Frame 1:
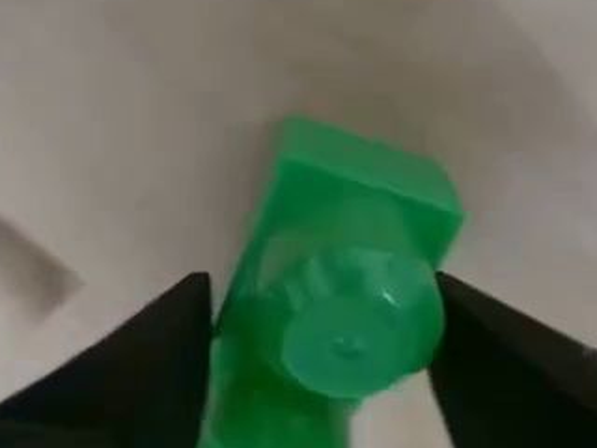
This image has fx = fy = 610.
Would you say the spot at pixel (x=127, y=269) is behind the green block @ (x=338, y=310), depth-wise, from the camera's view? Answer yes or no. yes
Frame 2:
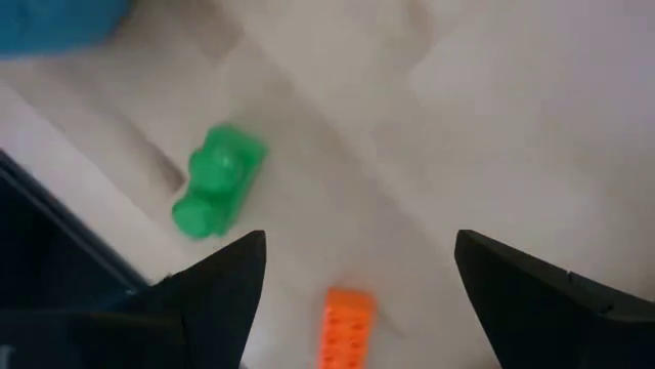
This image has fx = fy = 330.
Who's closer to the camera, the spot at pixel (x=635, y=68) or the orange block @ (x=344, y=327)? spot at pixel (x=635, y=68)
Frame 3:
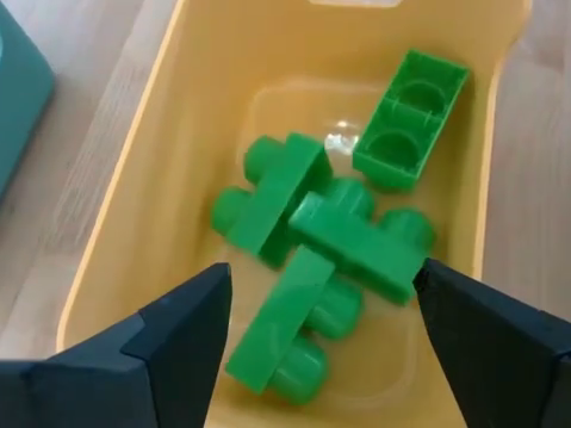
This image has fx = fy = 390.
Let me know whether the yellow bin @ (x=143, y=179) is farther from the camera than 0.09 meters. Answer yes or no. yes
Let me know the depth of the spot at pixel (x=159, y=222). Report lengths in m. 0.171
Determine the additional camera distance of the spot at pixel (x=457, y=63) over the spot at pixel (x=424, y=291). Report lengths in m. 0.079
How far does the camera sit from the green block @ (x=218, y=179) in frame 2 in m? 0.186
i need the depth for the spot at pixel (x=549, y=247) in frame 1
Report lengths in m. 0.127
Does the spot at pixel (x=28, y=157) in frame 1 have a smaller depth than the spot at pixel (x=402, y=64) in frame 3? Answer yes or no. yes
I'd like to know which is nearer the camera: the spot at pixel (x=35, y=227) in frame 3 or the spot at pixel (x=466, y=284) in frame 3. spot at pixel (x=466, y=284) in frame 3
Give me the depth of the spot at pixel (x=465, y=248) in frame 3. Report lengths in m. 0.156
